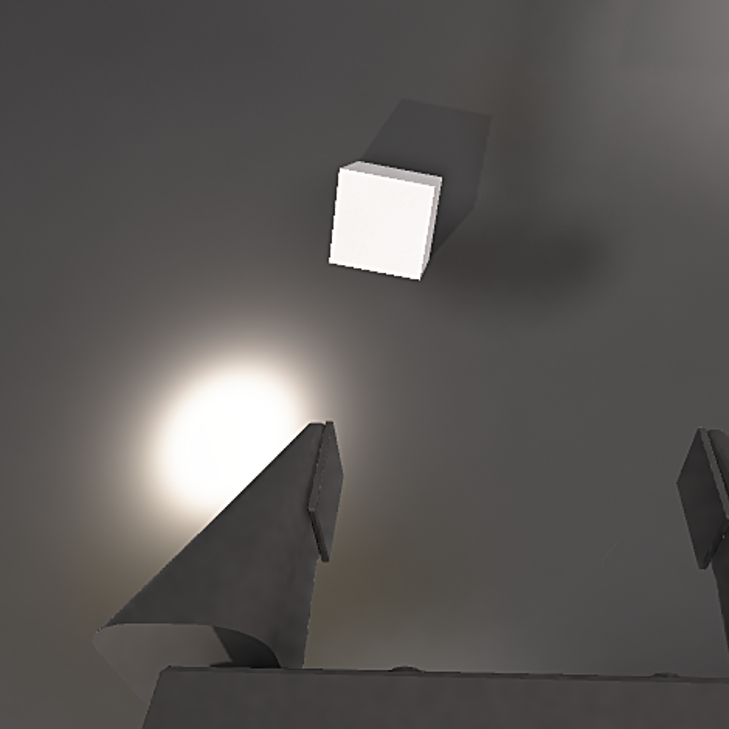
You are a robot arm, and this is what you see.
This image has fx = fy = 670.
> Depth of the block at 385,219 from the viewer?
About 0.212 m
> Question for the scene: gripper goes 0.059 m ahead in its facing direction — is the surface at 686,48 still beyond it?
Yes
> Is the surface at 473,200 less than 0.07 m from the gripper's fingertips?
No
> Should the TCP slide left or right to align with the block at 385,219?
Left
